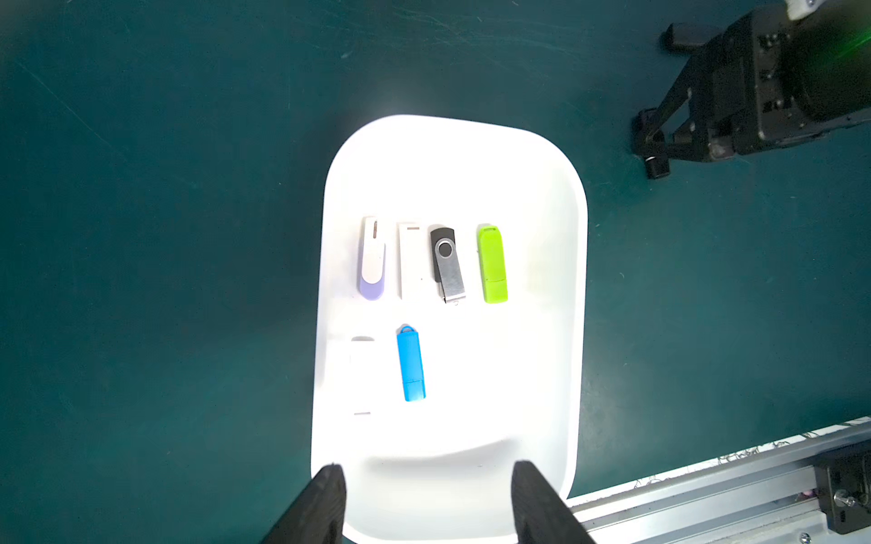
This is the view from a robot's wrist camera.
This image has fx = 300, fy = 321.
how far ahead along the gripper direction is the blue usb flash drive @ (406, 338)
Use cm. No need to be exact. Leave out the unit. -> 13
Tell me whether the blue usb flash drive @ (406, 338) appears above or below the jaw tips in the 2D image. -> above
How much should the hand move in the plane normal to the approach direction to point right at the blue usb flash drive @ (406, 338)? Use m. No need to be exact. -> left by 0.02 / down by 0.06
